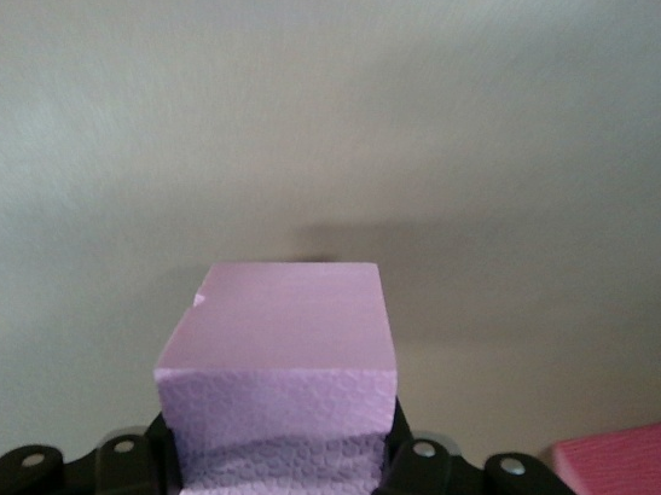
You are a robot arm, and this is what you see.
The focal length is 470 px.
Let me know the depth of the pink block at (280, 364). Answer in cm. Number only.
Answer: 11.7
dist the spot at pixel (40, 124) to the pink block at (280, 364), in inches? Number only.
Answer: 6.3
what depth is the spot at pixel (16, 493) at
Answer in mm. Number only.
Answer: 94
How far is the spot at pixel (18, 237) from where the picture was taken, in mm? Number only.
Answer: 211
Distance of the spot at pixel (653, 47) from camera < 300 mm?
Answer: Yes
